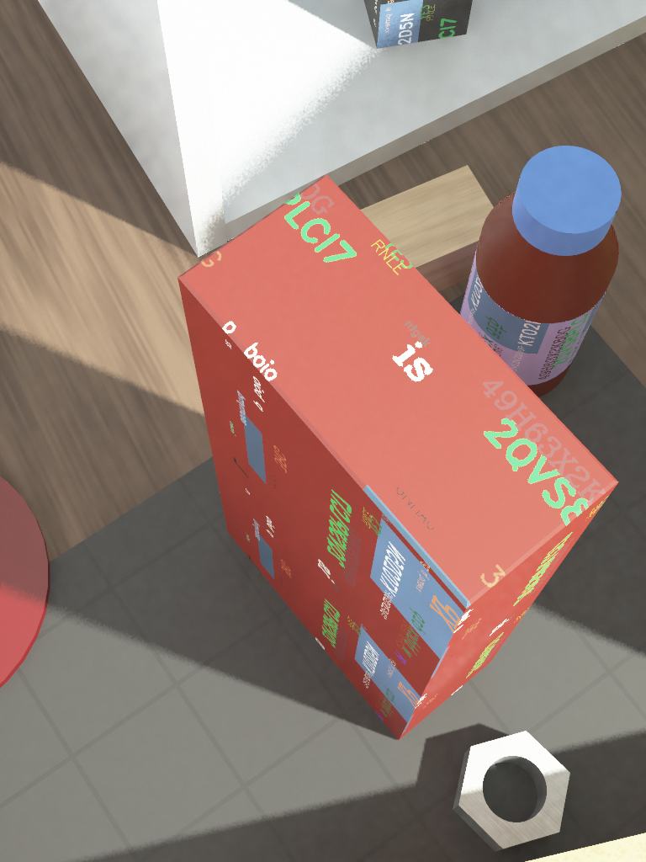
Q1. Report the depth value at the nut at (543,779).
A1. Approx. 396 mm

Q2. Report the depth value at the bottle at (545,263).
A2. Approx. 378 mm

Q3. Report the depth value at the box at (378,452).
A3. Approx. 251 mm

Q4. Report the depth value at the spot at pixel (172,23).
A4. Approx. 359 mm

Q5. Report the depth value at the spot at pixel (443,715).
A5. Approx. 418 mm

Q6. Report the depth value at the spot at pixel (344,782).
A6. Approx. 409 mm

